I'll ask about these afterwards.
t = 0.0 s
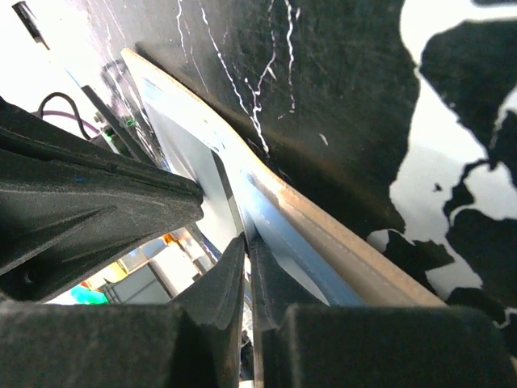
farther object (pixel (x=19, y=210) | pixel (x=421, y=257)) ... pixel (x=19, y=210)
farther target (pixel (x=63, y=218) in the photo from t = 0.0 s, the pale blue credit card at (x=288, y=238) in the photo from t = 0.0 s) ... pixel (x=63, y=218) in the photo from t = 0.0 s
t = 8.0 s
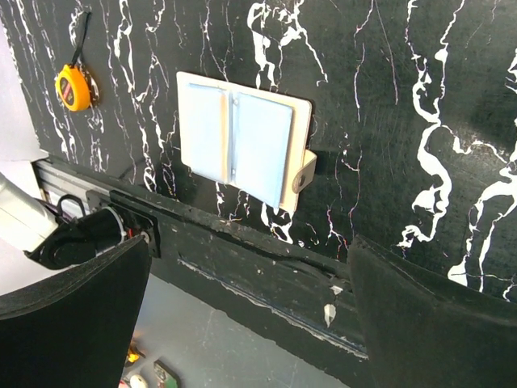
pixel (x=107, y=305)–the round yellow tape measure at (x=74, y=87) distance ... 47.0 centimetres
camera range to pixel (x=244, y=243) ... 40.6 centimetres
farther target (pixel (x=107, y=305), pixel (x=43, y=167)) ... pixel (x=43, y=167)
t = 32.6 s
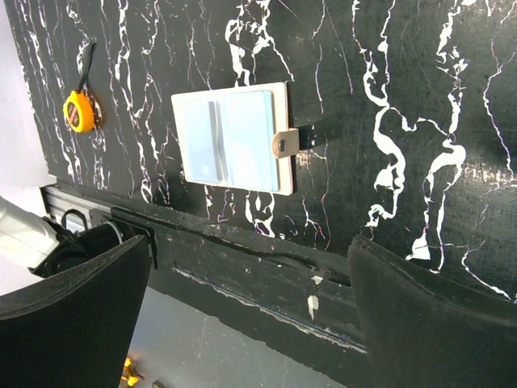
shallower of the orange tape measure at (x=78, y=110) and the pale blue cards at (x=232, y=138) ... the pale blue cards
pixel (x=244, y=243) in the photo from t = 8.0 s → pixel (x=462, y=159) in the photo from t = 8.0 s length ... 24.4 centimetres
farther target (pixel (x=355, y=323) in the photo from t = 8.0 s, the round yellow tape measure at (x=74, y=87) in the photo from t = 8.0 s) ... the round yellow tape measure at (x=74, y=87) in the photo from t = 8.0 s
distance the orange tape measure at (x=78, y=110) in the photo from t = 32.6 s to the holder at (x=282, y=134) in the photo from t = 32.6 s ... 40.0 centimetres
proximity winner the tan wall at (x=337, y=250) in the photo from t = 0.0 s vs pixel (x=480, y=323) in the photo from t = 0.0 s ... pixel (x=480, y=323) in the photo from t = 0.0 s
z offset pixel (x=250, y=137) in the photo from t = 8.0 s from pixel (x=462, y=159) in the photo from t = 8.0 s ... 9.4 centimetres
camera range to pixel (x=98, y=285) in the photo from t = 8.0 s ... 9.8 centimetres
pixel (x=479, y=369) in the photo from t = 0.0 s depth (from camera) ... 3.0 centimetres
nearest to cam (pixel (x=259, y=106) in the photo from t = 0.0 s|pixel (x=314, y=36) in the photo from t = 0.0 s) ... pixel (x=314, y=36) in the photo from t = 0.0 s
